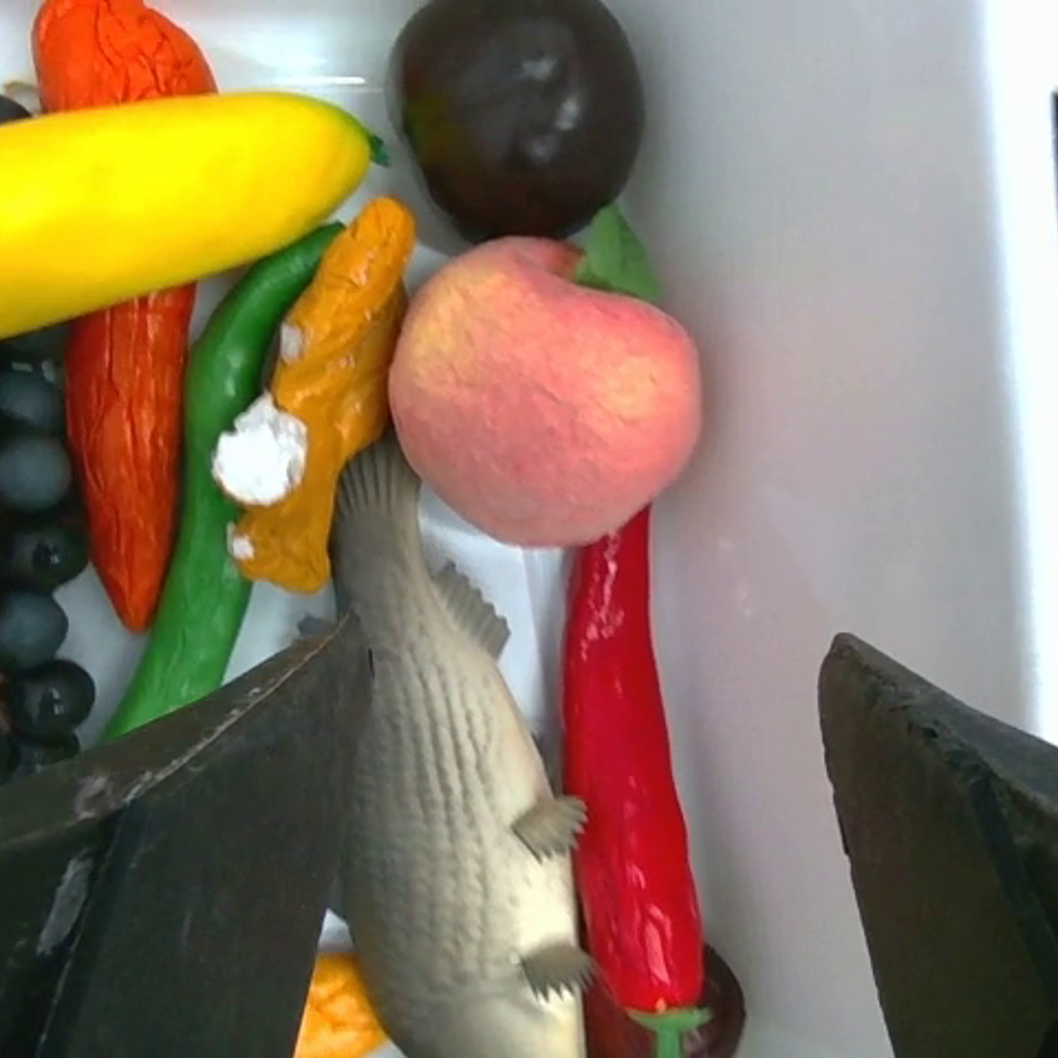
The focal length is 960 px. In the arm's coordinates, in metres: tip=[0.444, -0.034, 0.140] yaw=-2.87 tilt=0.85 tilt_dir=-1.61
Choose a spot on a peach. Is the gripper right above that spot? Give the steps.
Peach: at (538, 386)
Spot straight below the gripper: (466, 582)
Error right in the picture: about 0.006 m
Error up in the picture: about 0.046 m
Picture right, in the arm's axes = (cos(yaw), sin(yaw)) = (cos(-2.87), sin(-2.87)) = (-0.963, -0.268)
Picture up, in the arm's axes = (-sin(yaw), cos(yaw)) = (0.268, -0.963)
Move = error right * picture right + error up * picture up = 0.006 * (-0.963, -0.268) + 0.046 * (0.268, -0.963) = (0.007, -0.046) m
New position = tip + move = (0.444, -0.034) + (0.007, -0.046) = (0.451, -0.080) m
Length of the move = sqrt(0.007^2 + (-0.046)^2) = 0.047 m
Lined up (within 0.02 m)? 0.047 >= 0.02, so no
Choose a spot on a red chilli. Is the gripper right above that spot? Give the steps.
Red chilli: at (622, 750)
Spot straight below the gripper: (466, 582)
Error right in the picture: about 0.040 m
Error up in the picture: about -0.045 m
Picture right, in the arm's axes = (cos(yaw), sin(yaw)) = (cos(-2.87), sin(-2.87)) = (-0.963, -0.268)
Picture up, in the arm's axes = (-sin(yaw), cos(yaw)) = (0.268, -0.963)
Move = error right * picture right + error up * picture up = 0.040 * (-0.963, -0.268) + (-0.045) * (0.268, -0.963) = (-0.051, 0.033) m
New position = tip + move = (0.444, -0.034) + (-0.051, 0.033) = (0.393, -0.001) m
Length of the move = sqrt((-0.051)^2 + 0.033^2) = 0.061 m
Lined up (within 0.02 m)? 0.061 >= 0.02, so no
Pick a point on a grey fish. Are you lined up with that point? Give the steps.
Grey fish: at (446, 860)
Spot straight below the gripper: (466, 582)
Error right in the picture: about -0.008 m
Error up in the picture: about -0.067 m
Picture right, in the arm's axes = (cos(yaw), sin(yaw)) = (cos(-2.87), sin(-2.87)) = (-0.963, -0.268)
Picture up, in the arm's axes = (-sin(yaw), cos(yaw)) = (0.268, -0.963)
Move = error right * picture right + error up * picture up = -0.008 * (-0.963, -0.268) + (-0.067) * (0.268, -0.963) = (-0.010, 0.067) m
New position = tip + move = (0.444, -0.034) + (-0.010, 0.067) = (0.434, 0.033) m
Length of the move = sqrt((-0.010)^2 + 0.067^2) = 0.068 m
Lined up (within 0.02 m)? 0.068 >= 0.02, so no
